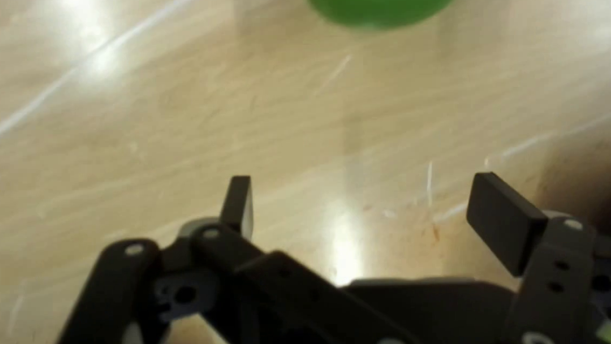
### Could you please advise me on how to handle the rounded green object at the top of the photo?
Please approach it slowly and grip it gently but firmly so that it doesn't slip.

### Of the spot located at column 381, row 2 and the point at column 571, row 200, which has the smaller depth?
The spot located at column 381, row 2

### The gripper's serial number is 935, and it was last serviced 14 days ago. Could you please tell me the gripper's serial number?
It is 935.

### Determine whether the point at column 553, row 64 is positioned at a distance of less than 30 cm from the camera.
Yep

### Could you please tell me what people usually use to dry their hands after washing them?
A towel

### For the point at column 609, row 257 and the point at column 309, row 252, which is farther from the camera?
The point at column 309, row 252

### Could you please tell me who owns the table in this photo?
I'm sorry, but I can't tell who owns the table from the photo.

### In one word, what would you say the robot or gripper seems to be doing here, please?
Reaching

### please estimate depth for the point at column 16, row 287
(Unit: centimeters)
Approx. 27.2 cm

